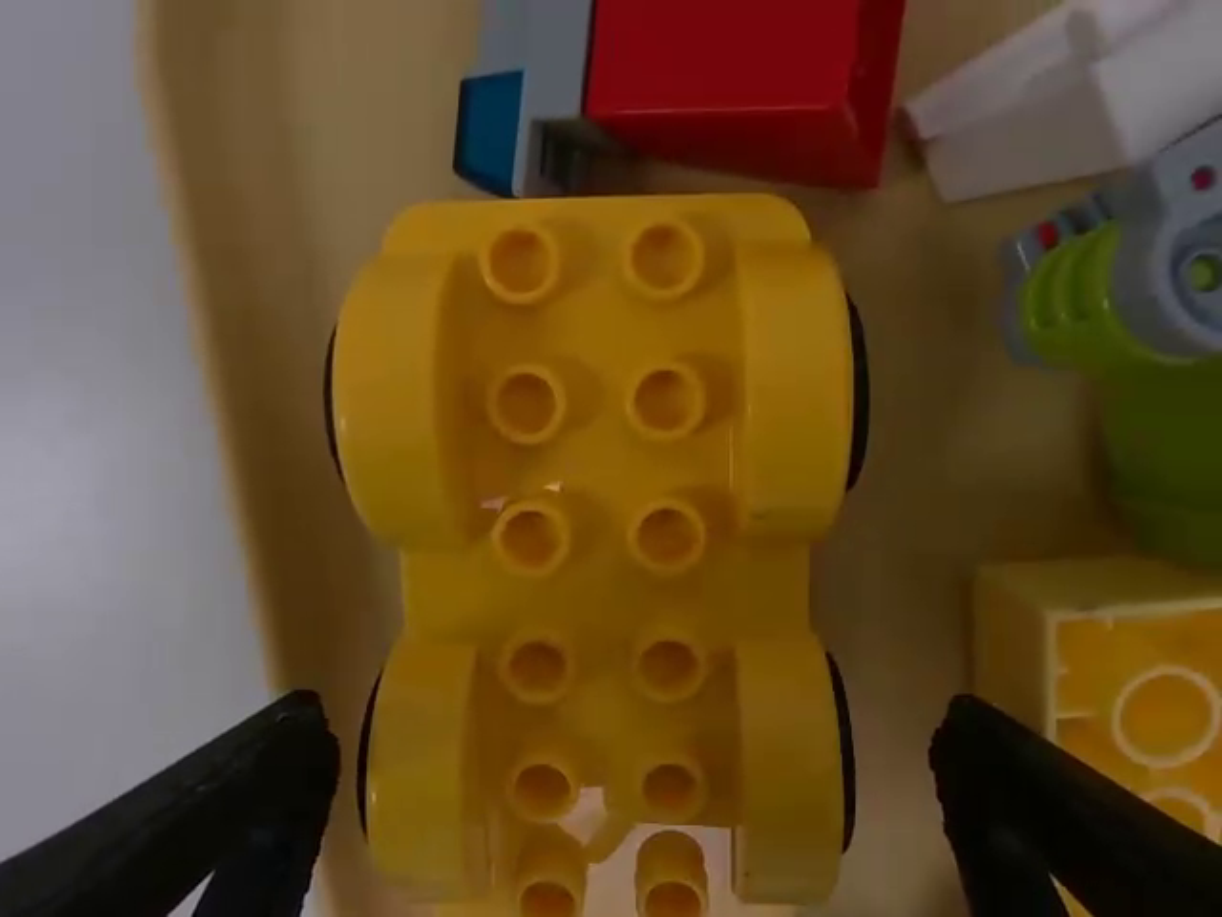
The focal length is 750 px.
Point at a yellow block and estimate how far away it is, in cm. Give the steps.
Pixel: (592, 396)
Edges: (587, 201), (607, 854)
Apparent size = sqrt((607 - 587)^2 + (854 - 201)^2) = 653 px
Real size ≈ 7.9 cm
Depth = focal length * real size / apparent size = 750 * 7.9 / 653 = 9.1 cm
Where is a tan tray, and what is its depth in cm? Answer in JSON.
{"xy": [302, 113], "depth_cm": 10.7}
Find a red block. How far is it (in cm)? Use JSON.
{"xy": [753, 86], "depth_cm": 7.7}
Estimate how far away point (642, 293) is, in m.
0.081
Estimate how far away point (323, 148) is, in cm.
10.7
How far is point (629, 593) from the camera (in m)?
0.088
